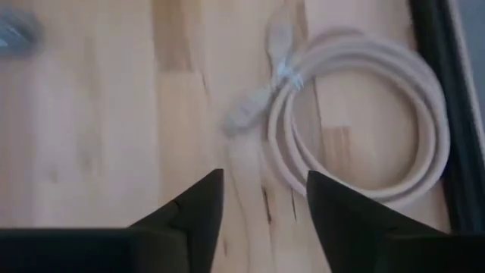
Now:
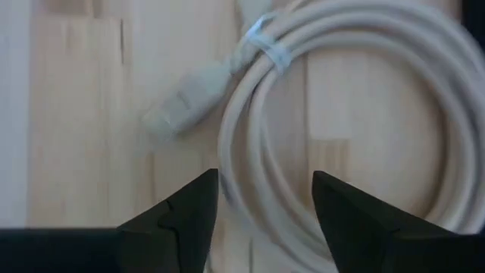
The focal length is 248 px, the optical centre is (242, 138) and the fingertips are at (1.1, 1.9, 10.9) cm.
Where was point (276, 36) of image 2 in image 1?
[294, 68]
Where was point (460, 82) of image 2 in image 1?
[421, 89]
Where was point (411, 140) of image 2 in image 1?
[392, 127]
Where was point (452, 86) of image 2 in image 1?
[416, 92]
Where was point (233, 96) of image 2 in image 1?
[272, 107]
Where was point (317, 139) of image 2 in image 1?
[328, 129]
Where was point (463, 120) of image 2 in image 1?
[425, 112]
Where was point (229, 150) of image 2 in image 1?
[274, 139]
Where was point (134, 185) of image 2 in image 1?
[219, 162]
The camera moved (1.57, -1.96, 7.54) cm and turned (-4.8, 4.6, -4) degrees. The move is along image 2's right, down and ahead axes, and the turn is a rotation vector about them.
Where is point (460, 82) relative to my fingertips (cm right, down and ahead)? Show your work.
Same point in image 1: (421, 89)
Lens distortion: small
With the camera's turn undone = (421, 89) rotated by (4.8, -4.6, 4) degrees = (399, 82)
Parallax in x = 399 - 460 = -61 px
Pixels from centre = 399 - 242 = 157 px
Depth = (focal length · move right - pixels from centre · move ahead) / parallax = (248 · 1.57 - 157 · 7.54) / (-61) = (389.36 - 1183.78) / (-61) = -794.42 / (-61) = 13.0 cm
Right of the camera ≈ 11.6 cm
Down from the camera ≈ -3.0 cm
From the fingertips = (right, down, depth) - fingertips = (11.6, -3.0, 13.0) - (1.1, 1.9, 10.9) = (10.5, -4.9, 2.1) cm
Between the fingers? no
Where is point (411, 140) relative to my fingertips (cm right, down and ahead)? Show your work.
Same point in image 1: (392, 127)
Lens distortion: small
With the camera's turn undone = (392, 127) rotated by (4.8, -4.6, 4) degrees = (368, 116)
Parallax in x = 368 - 411 = -43 px
Pixels from centre = 368 - 242 = 126 px
Depth = (focal length · move right - pixels from centre · move ahead) / parallax = (248 · 1.57 - 126 · 7.54) / (-43) = (389.36 - 950.04) / (-43) = -560.68 / (-43) = 13.0 cm
Right of the camera = (x - centre x) · depth / focal length = (411 - 242) · 13.0 / 248 = 8.9 cm
Down from the camera = (y - centre y) · depth / focal length = (140 - 138) · 13.0 / 248 = 0.1 cm
From the fingertips = (right, down, depth) - fingertips = (8.9, 0.1, 13.0) - (1.1, 1.9, 10.9) = (7.8, -1.8, 2.1) cm
Between the fingers? no
